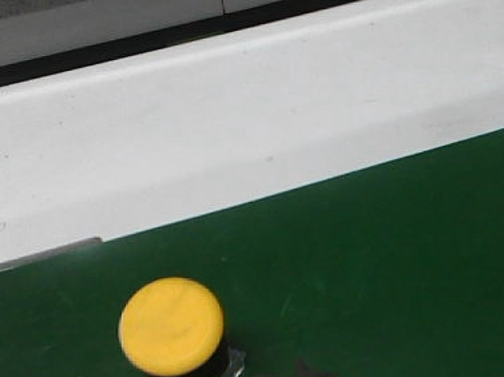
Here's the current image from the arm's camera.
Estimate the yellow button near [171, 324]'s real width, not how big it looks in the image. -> 4.1 centimetres
